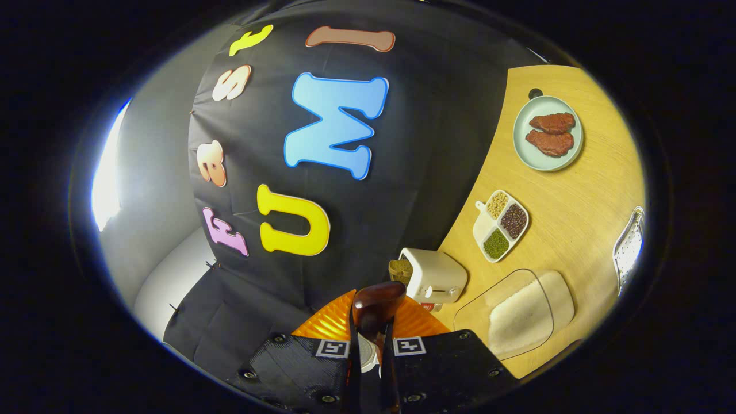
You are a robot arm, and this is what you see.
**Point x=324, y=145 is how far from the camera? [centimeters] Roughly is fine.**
50

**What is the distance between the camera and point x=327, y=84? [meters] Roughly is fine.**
0.40

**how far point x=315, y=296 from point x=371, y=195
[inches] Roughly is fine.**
25

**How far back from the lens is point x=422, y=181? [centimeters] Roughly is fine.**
53

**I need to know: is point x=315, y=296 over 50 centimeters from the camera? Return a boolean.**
true

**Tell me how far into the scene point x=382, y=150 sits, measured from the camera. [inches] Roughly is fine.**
19

